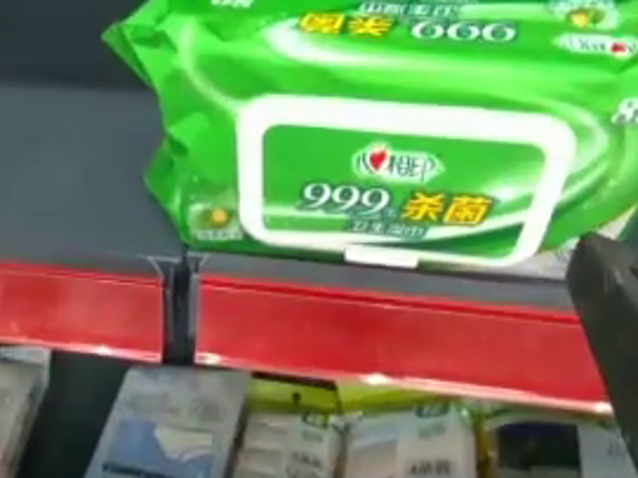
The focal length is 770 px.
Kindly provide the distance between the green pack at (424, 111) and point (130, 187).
16.3 centimeters
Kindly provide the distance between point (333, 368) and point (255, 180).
8.3 centimeters
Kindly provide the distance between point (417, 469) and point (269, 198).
41.0 centimeters
